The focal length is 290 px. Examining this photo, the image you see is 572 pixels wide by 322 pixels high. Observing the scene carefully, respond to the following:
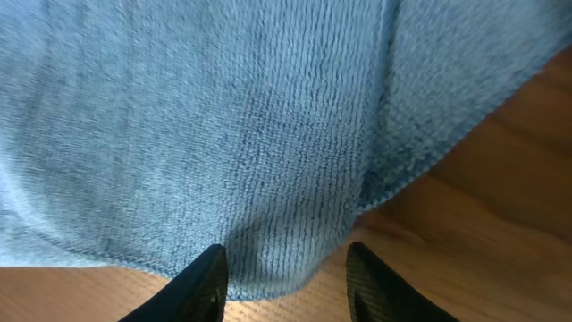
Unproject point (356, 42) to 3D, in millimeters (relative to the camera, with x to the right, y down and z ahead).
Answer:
(23, -38, 93)

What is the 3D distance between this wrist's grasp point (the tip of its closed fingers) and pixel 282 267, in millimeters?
9

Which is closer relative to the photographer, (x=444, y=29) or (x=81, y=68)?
(x=444, y=29)

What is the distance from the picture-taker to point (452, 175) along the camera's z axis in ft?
0.319

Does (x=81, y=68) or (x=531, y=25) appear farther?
(x=81, y=68)

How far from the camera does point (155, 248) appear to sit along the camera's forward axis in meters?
0.111

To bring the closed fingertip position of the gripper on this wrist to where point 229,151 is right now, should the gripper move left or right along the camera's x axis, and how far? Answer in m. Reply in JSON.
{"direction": "left", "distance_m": 0.019}

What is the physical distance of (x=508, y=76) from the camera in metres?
0.088

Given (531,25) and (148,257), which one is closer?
(531,25)

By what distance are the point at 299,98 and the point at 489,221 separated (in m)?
0.076

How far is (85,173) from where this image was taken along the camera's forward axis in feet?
0.372

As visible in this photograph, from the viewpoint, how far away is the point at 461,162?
0.315ft

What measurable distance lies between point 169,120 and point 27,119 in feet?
0.200

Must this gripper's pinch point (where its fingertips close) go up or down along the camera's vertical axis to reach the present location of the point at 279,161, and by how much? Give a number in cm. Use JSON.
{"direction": "up", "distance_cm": 3.4}

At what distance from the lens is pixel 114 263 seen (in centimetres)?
11.4

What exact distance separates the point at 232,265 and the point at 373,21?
96 mm

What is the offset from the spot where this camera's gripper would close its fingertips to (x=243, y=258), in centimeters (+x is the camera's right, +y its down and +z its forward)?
(-1.4, 0.0, 0.9)

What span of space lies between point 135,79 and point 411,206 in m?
0.112

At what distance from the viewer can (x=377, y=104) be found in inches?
3.70

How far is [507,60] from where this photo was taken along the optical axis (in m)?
0.087

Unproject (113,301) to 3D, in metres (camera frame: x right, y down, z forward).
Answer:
(-0.084, 0.070, 0.141)

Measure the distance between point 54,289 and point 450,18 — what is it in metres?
0.214

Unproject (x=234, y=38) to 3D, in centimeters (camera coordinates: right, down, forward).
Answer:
(-1.7, -4.2, 10.1)

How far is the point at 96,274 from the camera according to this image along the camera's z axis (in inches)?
5.58

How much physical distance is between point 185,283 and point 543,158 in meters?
0.111
